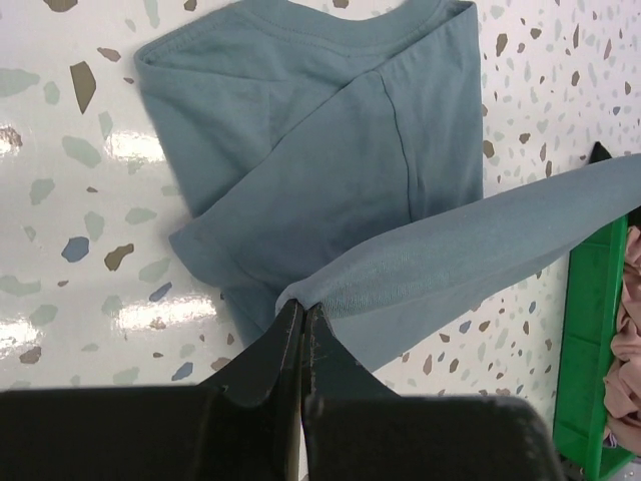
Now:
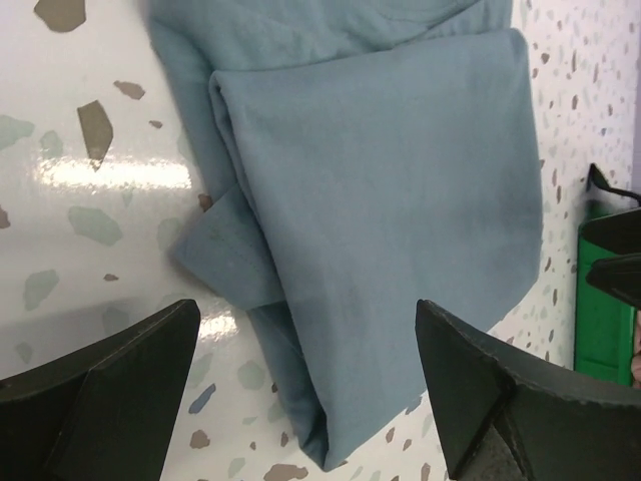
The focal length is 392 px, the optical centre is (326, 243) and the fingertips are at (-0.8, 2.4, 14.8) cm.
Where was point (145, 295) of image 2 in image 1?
[117, 206]
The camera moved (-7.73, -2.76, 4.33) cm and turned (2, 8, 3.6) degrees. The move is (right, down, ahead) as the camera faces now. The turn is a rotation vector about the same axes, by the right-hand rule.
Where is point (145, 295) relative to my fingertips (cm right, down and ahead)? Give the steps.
Same point in image 1: (117, 206)
Lens distortion: small
Without the rotation = (117, 206) rotated by (-2, -8, -3.6) degrees = (39, 233)
Parallax in x = 39 − 145 = -106 px
Pixels from centre = 39 − 326 = -287 px
Depth = (focal length × move right − pixels from centre × move ahead) / parallax = (392 × (-7.73) − (-287) × 4.33) / (-106) = (-3030.16 − (-1242.71)) / (-106) = -1787.45 / (-106) = 16.9 cm
Right of the camera = (x − centre x) × depth / focal length = (145 − 326) × 16.9 / 392 = -7.8 cm
Down from the camera = (y − centre y) × depth / focal length = (295 − 243) × 16.9 / 392 = 2.2 cm
Offset = (right, down, depth) − fingertips = (-7.8, 2.2, 16.9) − (-0.8, 2.4, 14.8) = (-7.0, -0.2, 2.1) cm
Between the fingers? no
